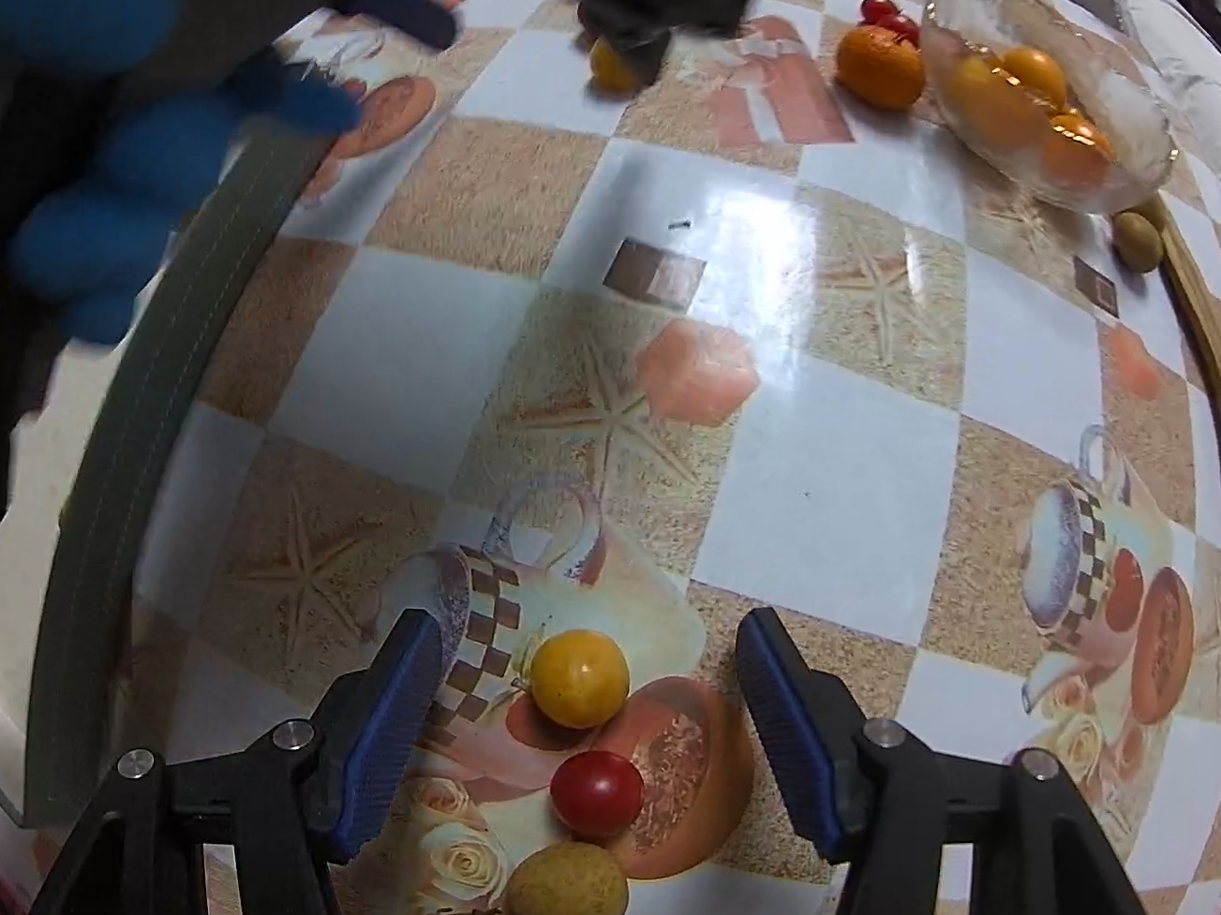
Can you tell whether the yellow tomato at (577, 674) is broader than 2 in?
No.
What's the camera's distance to the yellow tomato at (577, 674)? I need it in inches.
4.5 in.
